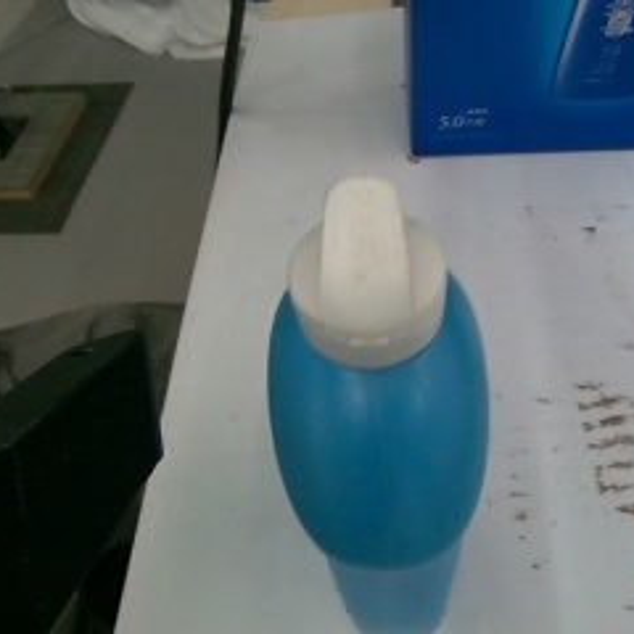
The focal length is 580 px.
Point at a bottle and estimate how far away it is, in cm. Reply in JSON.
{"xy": [376, 347], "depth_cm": 11.3}
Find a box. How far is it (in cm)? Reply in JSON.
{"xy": [542, 75], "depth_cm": 36.9}
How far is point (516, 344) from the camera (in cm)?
32.5
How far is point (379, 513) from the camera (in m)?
0.125
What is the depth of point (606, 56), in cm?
35.8
